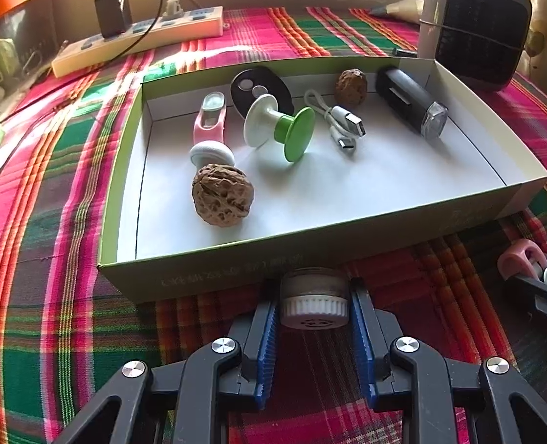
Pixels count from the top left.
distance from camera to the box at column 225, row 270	11.4 centimeters
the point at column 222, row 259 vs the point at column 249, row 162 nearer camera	the point at column 222, row 259
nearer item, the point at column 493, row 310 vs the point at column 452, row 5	the point at column 493, row 310
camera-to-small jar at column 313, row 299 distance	10.1 centimeters
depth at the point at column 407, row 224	11.7 centimeters
